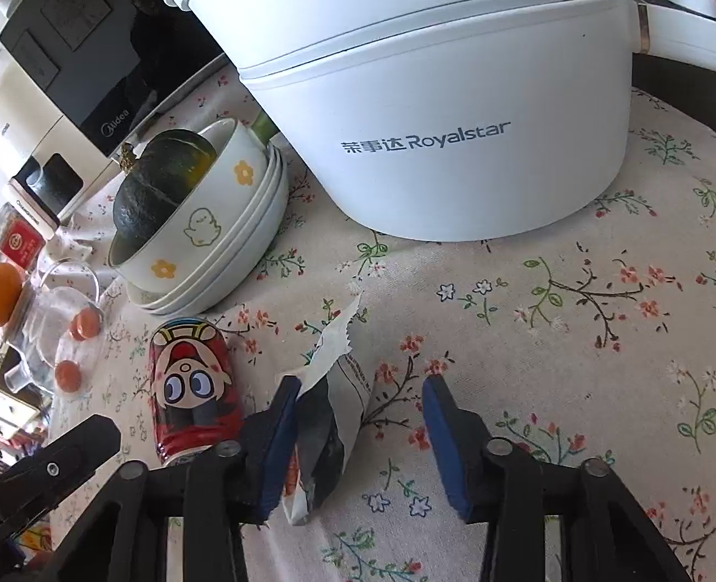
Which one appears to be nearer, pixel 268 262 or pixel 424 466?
pixel 424 466

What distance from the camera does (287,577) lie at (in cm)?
11.5

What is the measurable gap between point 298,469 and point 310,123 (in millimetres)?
137

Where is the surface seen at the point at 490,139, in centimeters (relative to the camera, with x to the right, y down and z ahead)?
(4.7, -5.4, 10.5)

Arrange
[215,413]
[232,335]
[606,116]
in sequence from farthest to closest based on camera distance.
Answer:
[232,335], [215,413], [606,116]

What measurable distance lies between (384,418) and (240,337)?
111 mm

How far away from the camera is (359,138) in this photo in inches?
4.80

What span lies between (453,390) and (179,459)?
12.7 cm

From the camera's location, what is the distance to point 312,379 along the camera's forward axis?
11.1cm

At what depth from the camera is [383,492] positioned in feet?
0.405

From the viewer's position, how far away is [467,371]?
13.7 centimetres

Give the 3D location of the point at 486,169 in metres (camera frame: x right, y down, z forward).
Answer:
(0.049, -0.047, 0.117)

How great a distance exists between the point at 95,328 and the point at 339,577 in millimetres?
402

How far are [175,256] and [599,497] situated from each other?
22.7 centimetres

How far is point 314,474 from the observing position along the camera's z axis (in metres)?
0.108

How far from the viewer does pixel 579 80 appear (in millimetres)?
84

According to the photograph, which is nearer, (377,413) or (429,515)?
(429,515)

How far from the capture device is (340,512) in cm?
12.6

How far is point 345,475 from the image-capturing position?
5.29 inches

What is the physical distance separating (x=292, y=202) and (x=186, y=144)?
0.325ft

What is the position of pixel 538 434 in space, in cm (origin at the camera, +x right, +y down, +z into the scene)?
(7.0, 5.6, 11.0)

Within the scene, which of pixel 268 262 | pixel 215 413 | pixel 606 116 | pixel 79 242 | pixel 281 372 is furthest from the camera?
pixel 79 242

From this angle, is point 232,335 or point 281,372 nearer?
point 281,372
